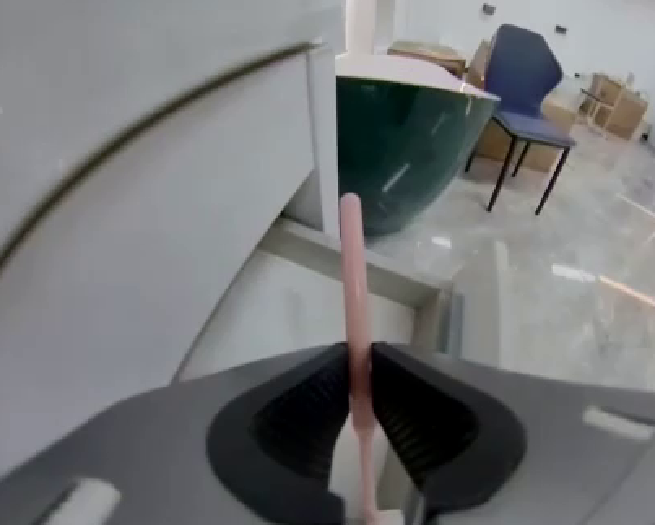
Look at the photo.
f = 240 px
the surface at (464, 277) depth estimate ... 0.218 m
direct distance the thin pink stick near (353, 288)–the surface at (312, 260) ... 0.163 m
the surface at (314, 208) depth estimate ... 0.241 m
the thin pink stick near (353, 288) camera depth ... 0.106 m
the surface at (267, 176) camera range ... 0.140 m
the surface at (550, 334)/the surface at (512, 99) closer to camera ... the surface at (550, 334)
